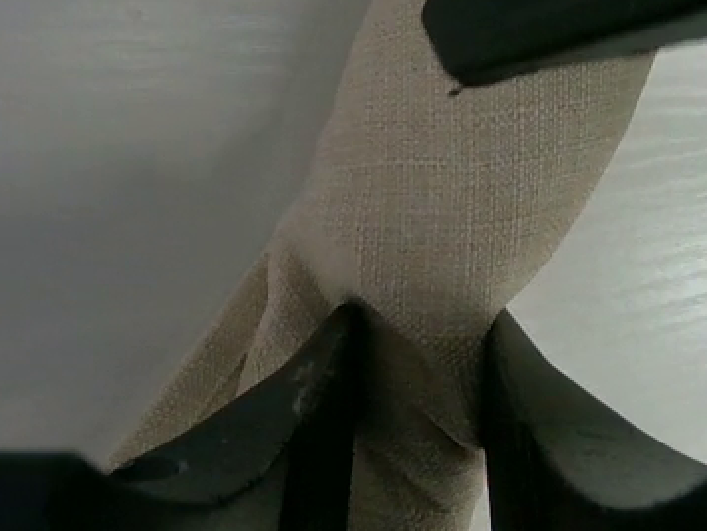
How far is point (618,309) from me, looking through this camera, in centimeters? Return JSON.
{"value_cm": 18.5}

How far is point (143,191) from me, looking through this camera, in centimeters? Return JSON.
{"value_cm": 14.6}

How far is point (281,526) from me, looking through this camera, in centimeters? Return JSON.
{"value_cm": 7.7}

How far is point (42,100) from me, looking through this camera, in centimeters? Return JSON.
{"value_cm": 13.8}

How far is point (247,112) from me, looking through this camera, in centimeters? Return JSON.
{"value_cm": 14.9}

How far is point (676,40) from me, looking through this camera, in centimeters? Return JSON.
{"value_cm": 6.6}

